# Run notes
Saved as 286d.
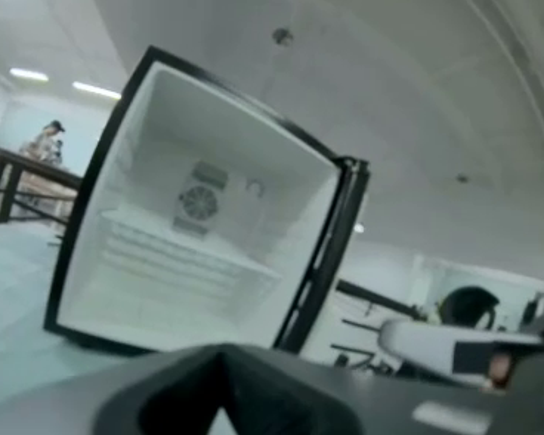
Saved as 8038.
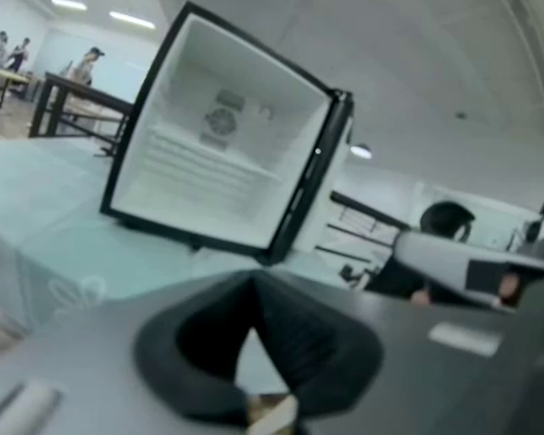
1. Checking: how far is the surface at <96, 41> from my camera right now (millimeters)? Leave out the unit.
2195
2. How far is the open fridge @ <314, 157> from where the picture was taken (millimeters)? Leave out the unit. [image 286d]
406
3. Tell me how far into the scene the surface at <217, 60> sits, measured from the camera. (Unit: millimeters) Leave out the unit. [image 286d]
2002
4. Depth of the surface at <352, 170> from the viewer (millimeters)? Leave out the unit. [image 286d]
417
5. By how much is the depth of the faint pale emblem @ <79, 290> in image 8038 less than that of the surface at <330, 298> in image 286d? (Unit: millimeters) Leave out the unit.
194
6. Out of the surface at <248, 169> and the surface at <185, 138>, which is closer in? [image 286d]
surface at <185, 138>
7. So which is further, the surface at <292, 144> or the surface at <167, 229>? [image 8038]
surface at <292, 144>
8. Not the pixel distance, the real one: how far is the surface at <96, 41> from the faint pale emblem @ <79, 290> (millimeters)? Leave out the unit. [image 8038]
5134
